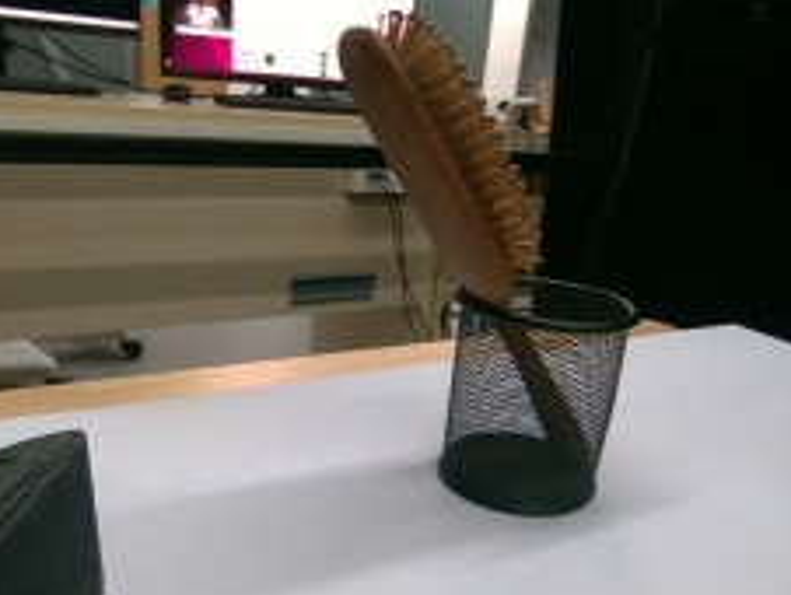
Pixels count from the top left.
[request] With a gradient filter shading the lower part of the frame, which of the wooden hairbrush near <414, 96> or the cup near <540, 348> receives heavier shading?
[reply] the cup
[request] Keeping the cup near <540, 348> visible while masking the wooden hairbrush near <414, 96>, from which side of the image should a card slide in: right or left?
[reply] left
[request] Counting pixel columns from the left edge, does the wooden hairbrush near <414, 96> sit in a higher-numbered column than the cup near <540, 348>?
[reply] no
